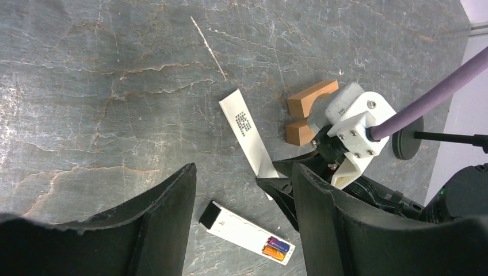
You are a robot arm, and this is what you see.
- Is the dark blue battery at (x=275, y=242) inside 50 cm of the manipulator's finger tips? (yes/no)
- Yes.
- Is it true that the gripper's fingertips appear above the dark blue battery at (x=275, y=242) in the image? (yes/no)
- Yes.
